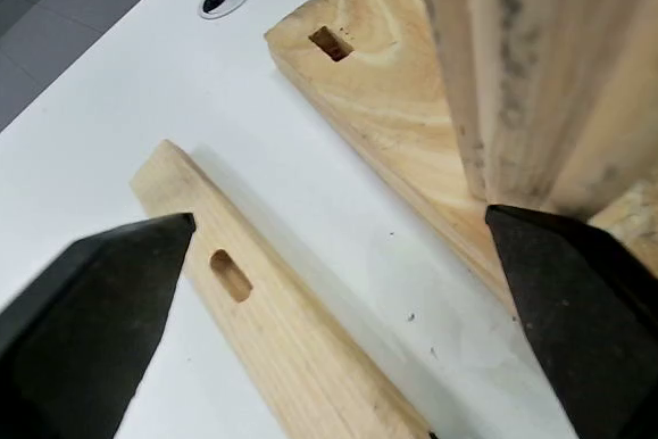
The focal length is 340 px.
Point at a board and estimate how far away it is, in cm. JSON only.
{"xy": [338, 408], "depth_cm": 12.9}
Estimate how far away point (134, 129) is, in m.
0.30
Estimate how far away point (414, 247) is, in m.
0.17
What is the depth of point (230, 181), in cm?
23.0
